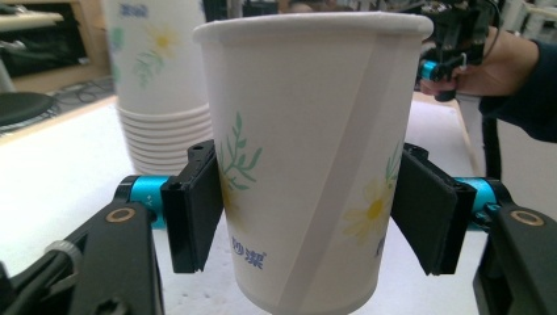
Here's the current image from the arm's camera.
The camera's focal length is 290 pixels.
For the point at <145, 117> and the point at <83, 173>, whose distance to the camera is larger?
the point at <83, 173>
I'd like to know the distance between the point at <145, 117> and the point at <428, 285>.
22.0 centimeters
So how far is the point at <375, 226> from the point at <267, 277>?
3.2 centimeters
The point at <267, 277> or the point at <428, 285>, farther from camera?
the point at <428, 285>
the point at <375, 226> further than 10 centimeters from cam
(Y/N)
N
